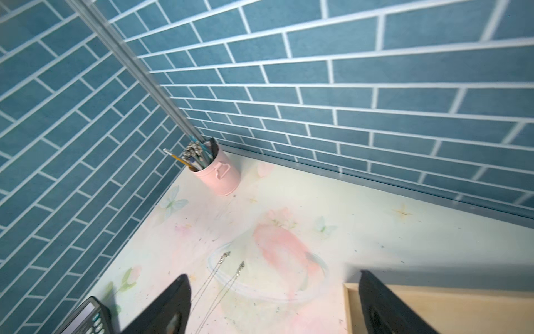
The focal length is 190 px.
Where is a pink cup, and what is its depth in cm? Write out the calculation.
Location: (219, 175)
Opposite edges: (206, 185), (230, 161)
Size in the image = √((230 − 206)² + (185 − 161)²) = 34 px
Real size ≈ 8.7 cm
Depth = focal length × real size ÷ size in the image = 190 × 8.7 ÷ 34 = 48.6 cm
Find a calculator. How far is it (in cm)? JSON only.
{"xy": [89, 319], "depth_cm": 43.6}
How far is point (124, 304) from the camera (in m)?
0.46
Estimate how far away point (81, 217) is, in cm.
51.7
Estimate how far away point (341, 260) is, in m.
0.36
